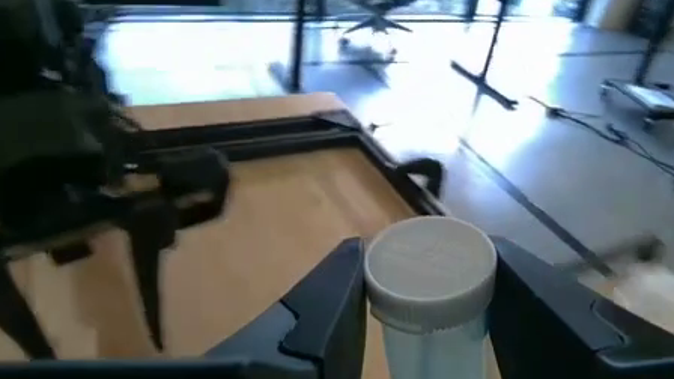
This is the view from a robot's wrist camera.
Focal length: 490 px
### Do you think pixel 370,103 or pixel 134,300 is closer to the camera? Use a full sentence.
In this photo, of pixel 370,103 and pixel 134,300, the one closer to the camera is pixel 134,300.

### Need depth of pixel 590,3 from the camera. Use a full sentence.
From where the picture was taken, pixel 590,3 is about 4.87 meters away.

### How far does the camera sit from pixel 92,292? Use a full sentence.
The camera is separated from pixel 92,292 by 0.47 meters.

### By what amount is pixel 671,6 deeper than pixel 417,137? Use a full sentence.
The range offset of pixel 671,6 beyond pixel 417,137 is 0.68 meters.

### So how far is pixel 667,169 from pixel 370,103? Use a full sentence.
Going straight from pixel 667,169 to pixel 370,103 covers 1.76 meters.

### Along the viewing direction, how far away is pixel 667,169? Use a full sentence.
The distance between the lens and pixel 667,169 is 2.63 meters.

